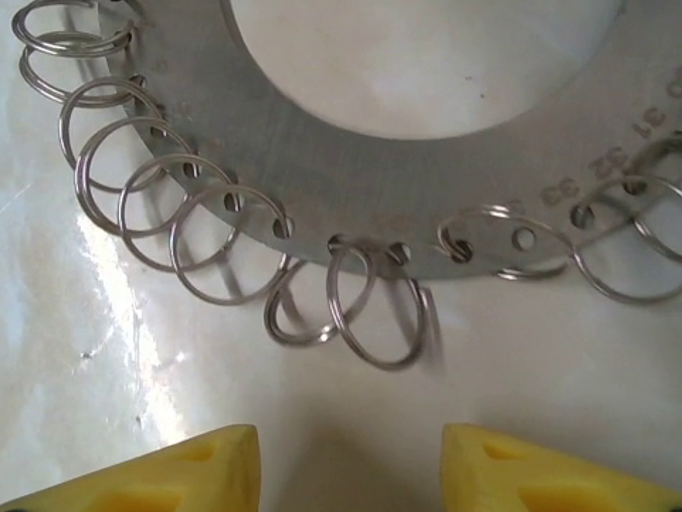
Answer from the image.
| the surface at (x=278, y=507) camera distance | 10.3 cm. |
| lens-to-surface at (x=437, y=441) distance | 10.1 cm. |
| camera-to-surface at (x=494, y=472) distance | 7.2 cm. |
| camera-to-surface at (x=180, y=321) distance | 11.0 cm. |
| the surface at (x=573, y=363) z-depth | 10.0 cm. |
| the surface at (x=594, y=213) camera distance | 10.3 cm. |
